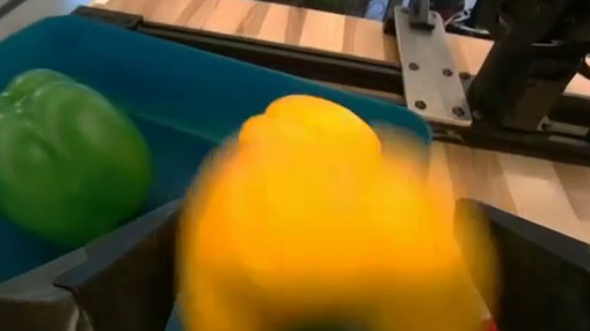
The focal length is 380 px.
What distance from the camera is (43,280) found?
62mm

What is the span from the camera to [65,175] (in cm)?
15.7

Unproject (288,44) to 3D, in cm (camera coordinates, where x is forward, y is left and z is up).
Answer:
(33.8, 0.7, 11.0)

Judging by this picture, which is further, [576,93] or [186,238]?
[576,93]

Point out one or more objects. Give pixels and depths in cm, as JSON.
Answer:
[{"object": "green pepper", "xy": [48, 167], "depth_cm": 15.3}, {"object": "yellow bell pepper", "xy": [320, 207], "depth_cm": 9.4}]

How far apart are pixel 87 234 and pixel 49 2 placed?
7.655 feet

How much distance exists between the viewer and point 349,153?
4.36 inches

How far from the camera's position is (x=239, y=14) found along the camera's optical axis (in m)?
0.382

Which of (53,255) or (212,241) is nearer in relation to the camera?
(212,241)

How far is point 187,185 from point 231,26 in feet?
0.658

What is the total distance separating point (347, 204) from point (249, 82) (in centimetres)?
15.1

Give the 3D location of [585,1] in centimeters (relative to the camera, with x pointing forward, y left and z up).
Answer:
(21.3, -16.7, 9.4)

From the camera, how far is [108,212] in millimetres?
176

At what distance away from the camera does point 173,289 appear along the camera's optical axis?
94mm

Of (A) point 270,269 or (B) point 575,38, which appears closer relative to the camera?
(A) point 270,269

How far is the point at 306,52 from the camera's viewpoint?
33.5 cm

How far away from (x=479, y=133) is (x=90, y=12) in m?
0.358

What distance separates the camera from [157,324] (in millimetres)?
86
